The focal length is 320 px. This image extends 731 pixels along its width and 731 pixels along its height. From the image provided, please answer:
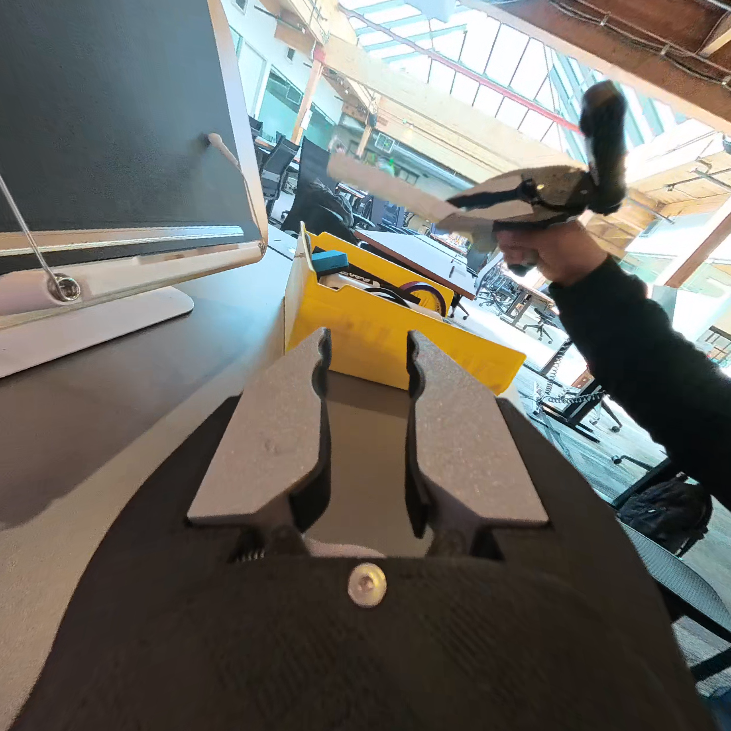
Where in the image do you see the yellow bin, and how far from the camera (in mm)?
[381,335], 335 mm

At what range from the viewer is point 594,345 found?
381 millimetres

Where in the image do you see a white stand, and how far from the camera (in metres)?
[107, 328], 0.258 metres

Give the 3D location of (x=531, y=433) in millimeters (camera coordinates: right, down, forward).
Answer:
(43, 17, 81)

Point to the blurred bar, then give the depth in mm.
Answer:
(385, 185), 339 mm

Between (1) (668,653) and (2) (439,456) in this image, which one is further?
(2) (439,456)

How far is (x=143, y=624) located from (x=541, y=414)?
3.28 meters

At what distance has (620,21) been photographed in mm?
2875

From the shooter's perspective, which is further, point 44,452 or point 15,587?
point 44,452

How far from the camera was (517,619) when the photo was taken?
4.6cm

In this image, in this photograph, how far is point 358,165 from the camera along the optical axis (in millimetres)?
328

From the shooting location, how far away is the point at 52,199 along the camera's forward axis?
14.6cm

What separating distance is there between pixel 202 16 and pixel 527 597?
1.338 feet

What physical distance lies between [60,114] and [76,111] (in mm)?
11

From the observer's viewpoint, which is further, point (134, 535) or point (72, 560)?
point (72, 560)

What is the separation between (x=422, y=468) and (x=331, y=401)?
0.25 meters

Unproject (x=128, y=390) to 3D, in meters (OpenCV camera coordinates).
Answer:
(-0.161, 0.017, 0.223)

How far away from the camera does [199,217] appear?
24.6 cm

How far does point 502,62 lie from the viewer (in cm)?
469.9

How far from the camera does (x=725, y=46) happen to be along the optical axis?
9.050ft

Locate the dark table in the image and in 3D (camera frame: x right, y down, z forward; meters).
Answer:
(112,401), at (-0.163, 0.023, 0.211)
